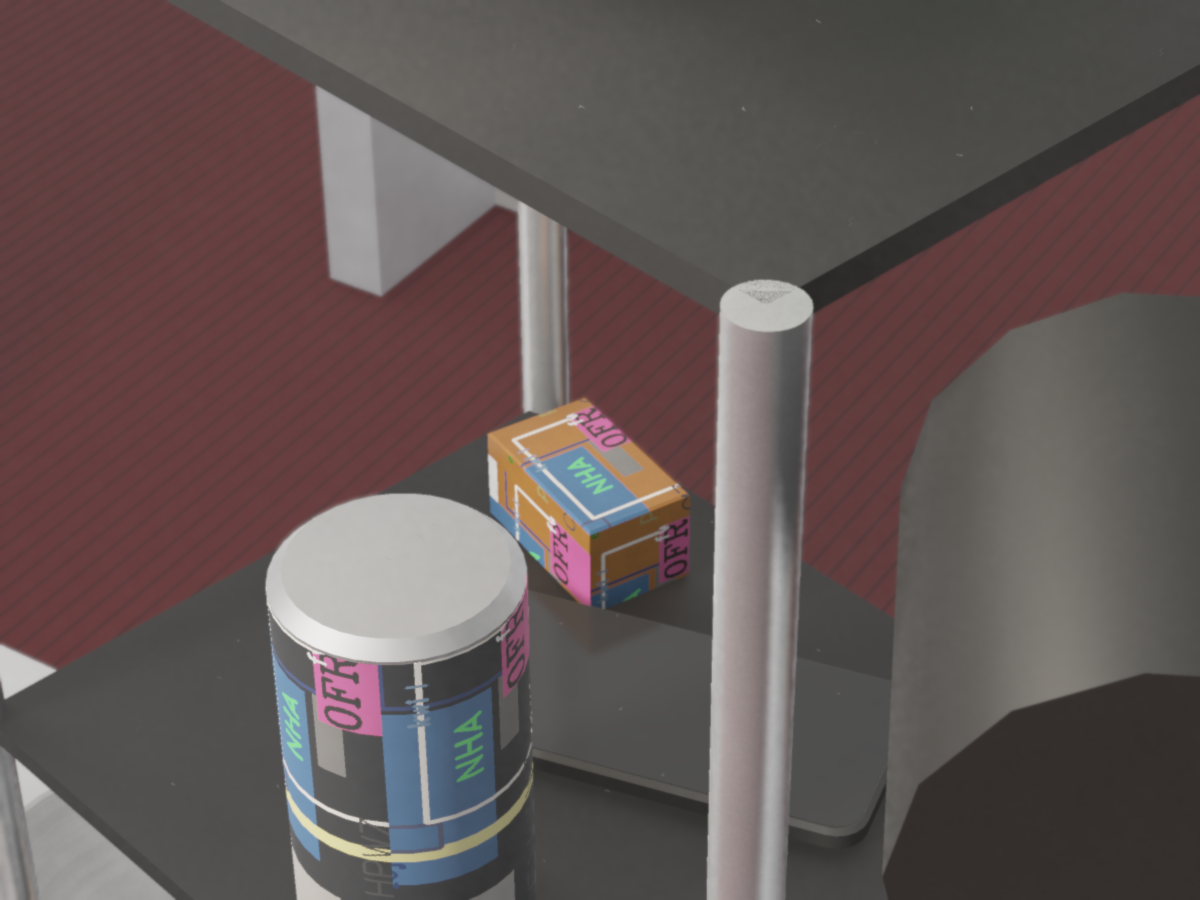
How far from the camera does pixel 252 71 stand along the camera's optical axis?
3529 mm

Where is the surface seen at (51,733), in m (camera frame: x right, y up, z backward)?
(-0.164, -0.085, -0.839)

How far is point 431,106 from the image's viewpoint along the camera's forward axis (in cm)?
53.6

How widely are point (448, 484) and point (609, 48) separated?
0.396m

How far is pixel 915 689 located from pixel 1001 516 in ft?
0.103

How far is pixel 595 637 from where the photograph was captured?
2.821ft

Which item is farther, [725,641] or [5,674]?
[5,674]

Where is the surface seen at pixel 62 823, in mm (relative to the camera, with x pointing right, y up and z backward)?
(-233, -162, -1217)

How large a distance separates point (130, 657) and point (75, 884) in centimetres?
37.0

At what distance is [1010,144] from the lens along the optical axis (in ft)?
1.718

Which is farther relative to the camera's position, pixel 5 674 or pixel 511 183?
pixel 5 674

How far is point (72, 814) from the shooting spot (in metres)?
1.220

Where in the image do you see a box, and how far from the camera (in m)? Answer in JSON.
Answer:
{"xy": [589, 504], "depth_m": 0.872}

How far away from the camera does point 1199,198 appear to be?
327.3 cm

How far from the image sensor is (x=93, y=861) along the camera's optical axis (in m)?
1.215

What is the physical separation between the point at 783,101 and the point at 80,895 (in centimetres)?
76.0

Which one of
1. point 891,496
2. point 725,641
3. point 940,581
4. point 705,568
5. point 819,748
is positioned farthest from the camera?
point 891,496

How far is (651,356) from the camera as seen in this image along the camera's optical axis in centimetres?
302.3
